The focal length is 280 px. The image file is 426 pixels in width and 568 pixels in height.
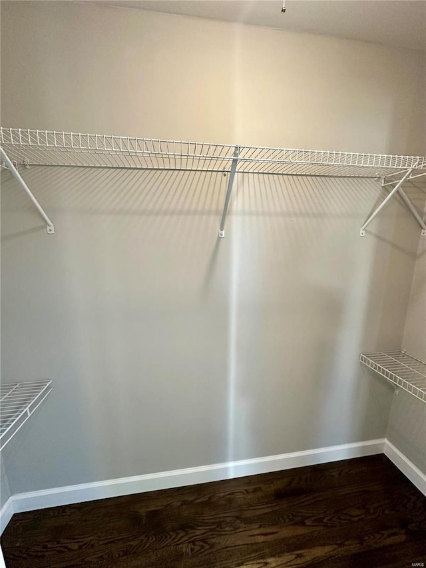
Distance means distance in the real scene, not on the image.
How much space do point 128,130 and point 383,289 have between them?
1.62 meters

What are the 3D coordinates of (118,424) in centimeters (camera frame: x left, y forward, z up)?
(52, 151, -77)

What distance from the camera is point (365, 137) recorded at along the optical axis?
1.43m

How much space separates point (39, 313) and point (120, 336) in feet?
1.26

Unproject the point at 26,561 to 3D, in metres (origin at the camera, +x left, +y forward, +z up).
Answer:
(0.86, 1.28, -1.28)

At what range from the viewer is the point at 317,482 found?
1.71 m

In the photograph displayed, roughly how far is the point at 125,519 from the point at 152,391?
671 millimetres

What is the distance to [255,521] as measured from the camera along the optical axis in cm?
148

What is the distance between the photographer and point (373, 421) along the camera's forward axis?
1866 mm

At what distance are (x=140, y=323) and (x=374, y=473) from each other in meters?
1.76

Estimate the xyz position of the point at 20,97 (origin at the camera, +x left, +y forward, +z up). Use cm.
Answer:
(78, 113, 76)

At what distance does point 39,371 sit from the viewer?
1.38 m

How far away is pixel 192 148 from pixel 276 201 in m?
0.49

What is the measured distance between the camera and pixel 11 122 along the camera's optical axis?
1145 millimetres

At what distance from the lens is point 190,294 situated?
4.73ft

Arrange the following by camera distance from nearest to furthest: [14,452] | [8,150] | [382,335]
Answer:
[8,150] < [14,452] < [382,335]

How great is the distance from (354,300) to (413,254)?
0.45 m

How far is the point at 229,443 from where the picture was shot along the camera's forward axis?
5.50 ft

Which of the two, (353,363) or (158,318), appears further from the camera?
(353,363)

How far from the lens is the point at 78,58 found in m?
1.14

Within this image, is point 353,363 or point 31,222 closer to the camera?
point 31,222

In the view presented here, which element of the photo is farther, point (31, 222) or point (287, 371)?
point (287, 371)

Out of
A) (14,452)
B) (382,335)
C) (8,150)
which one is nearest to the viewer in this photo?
(8,150)
